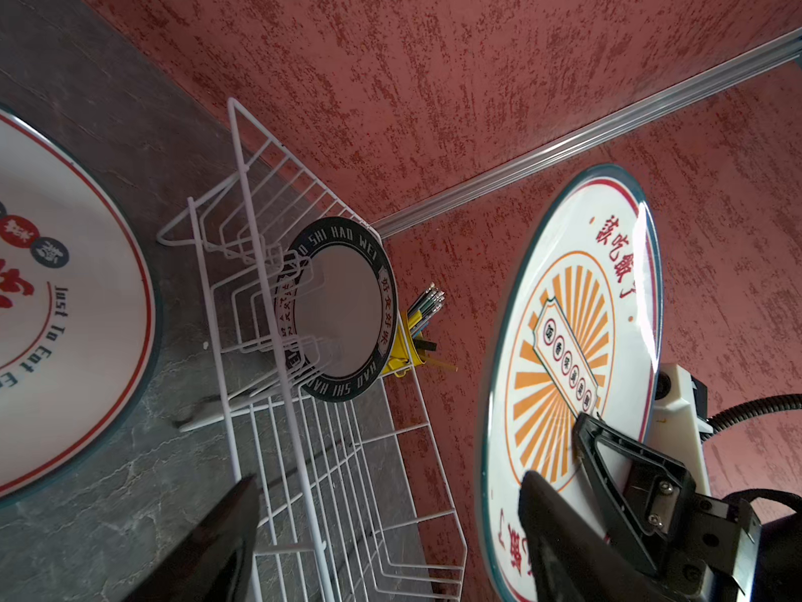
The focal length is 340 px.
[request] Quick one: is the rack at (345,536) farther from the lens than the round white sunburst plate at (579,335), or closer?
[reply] farther
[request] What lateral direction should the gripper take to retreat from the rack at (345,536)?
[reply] right
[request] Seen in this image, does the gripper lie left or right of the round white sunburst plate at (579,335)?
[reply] left
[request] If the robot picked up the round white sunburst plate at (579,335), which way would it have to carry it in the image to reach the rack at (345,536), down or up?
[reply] down
